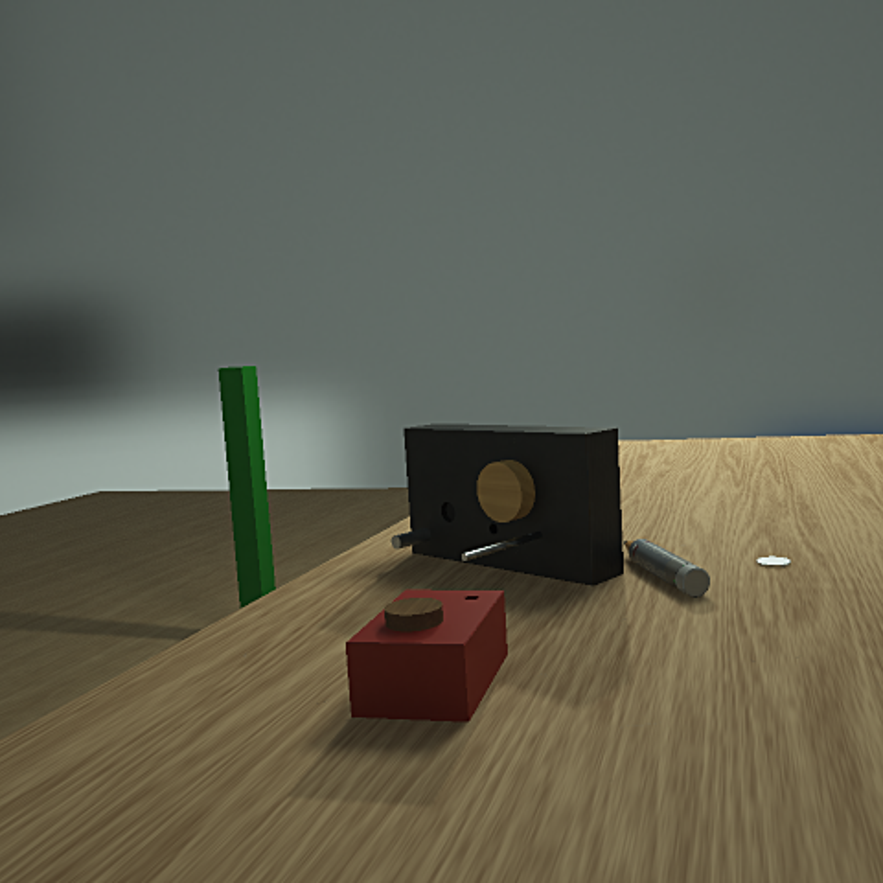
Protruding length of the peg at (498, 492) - 13 millimetres
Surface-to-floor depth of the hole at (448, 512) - 5 millimetres
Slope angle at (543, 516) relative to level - 90 deg
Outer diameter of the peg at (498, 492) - 39 millimetres
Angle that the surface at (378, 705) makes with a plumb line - 0 deg
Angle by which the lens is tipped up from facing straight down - 84 deg
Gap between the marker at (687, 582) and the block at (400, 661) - 125 millimetres
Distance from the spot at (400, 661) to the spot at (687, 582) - 204 millimetres
